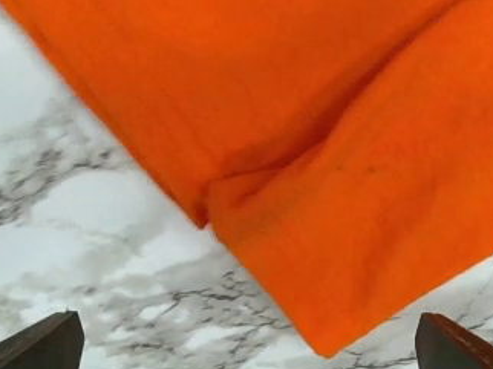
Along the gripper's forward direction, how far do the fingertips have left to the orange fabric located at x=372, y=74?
Around 9.6 cm.
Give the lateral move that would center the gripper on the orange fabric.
Right 4.0 cm.
